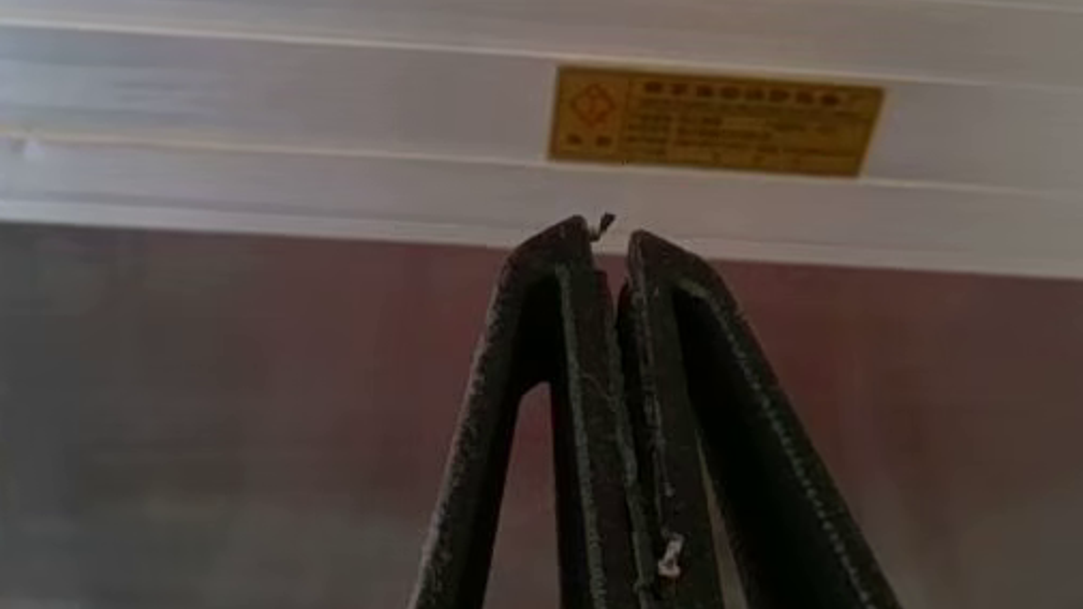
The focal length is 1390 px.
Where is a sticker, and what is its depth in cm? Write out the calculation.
Location: (633, 112)
Endpoints: (553, 111), (874, 130)
Size in the image = √((874 - 553)² + (130 - 111)²) = 322 px
Physical size ≈ 9.2 cm
Depth = focal length × physical size / size in the image = 1390 × 9.2 / 322 = 39.7 cm
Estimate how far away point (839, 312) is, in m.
0.455
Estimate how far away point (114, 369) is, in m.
0.481
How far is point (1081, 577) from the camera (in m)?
0.560
